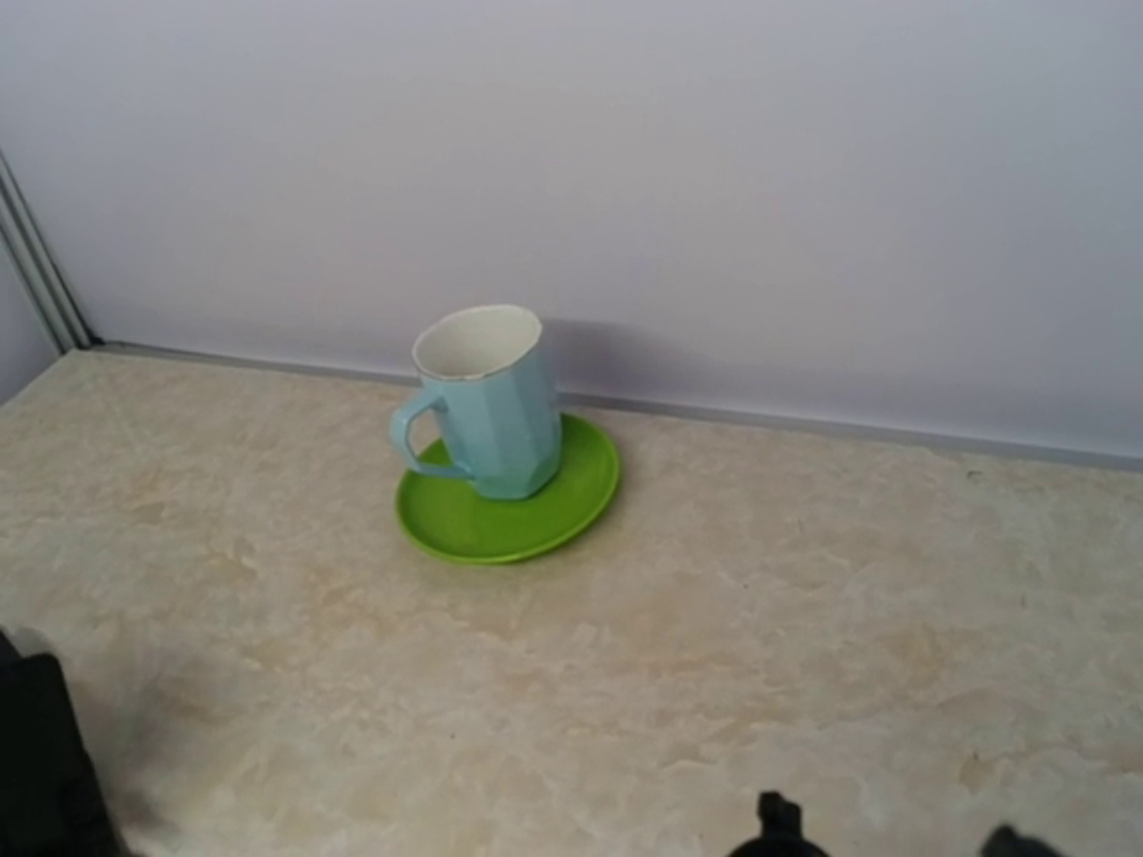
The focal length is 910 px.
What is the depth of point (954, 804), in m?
0.38
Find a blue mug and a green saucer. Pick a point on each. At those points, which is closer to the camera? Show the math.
Blue mug: pixel (506, 374), depth ≈ 52.7 cm
Green saucer: pixel (450, 522), depth ≈ 59.5 cm
Depths: 52.7 < 59.5
Closer to the camera: blue mug
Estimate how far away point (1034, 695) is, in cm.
41.9
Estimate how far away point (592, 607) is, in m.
0.52
